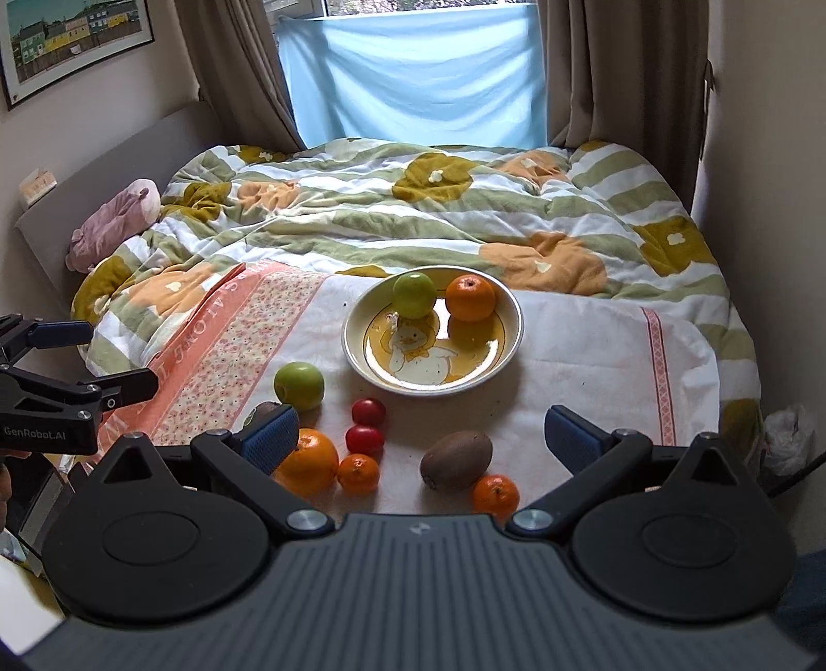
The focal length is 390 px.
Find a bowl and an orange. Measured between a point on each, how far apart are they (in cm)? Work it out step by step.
Bowl: pixel (437, 355), depth ≈ 42.3 cm
Orange: pixel (469, 297), depth ≈ 42.7 cm
Difference in the image plane ≈ 7.3 cm
Depth difference = 42.7 - 42.3 = 0.4 cm
Total distance = √(difference in the image plane² + depth difference²) = √(7.3² + 0.4²) = 7.3 cm
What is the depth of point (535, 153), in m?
1.193
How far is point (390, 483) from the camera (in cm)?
32.6
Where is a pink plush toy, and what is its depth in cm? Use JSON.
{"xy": [133, 210], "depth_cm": 97.5}
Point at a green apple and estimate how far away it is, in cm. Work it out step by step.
Location: (299, 383)
Edge pixels: (298, 362), (298, 411)
Size in pixels = 411 - 362 = 49 px
Actual size ≈ 5.1 cm
Distance from the camera = focal length × actual size / size in pixels = 390 × 5.1 / 49 = 40.6 cm
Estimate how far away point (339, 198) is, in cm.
112.0
